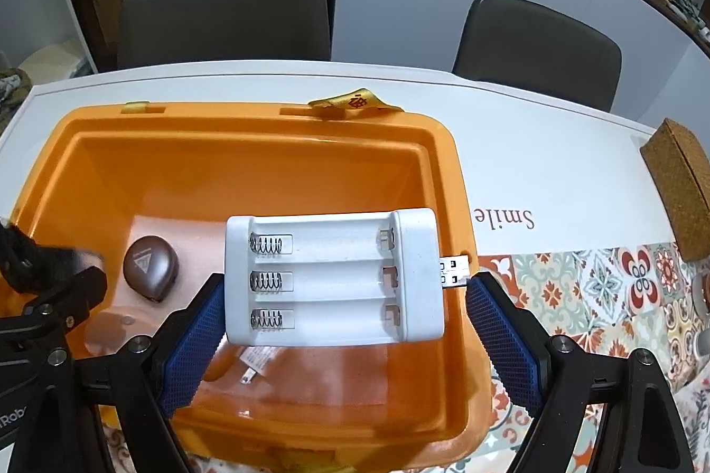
width of the white battery charger in scene: 1.8 inches
more distant: the patterned tile mat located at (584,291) or the USB plug: The patterned tile mat
lens-to-white table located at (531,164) distance: 15.4 inches
